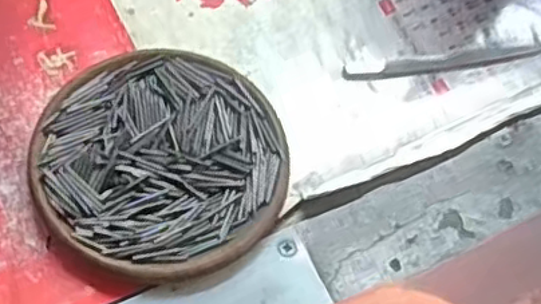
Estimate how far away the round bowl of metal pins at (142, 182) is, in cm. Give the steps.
Opposite edges: (27, 167), (289, 167)
Actual size ≈ 12.1 cm
Size in the image = 289 - 27 = 262 px
Focal length ≈ 760 px
Depth = focal length × actual size / size in the image = 760 × 12.1 / 262 = 35.1 cm
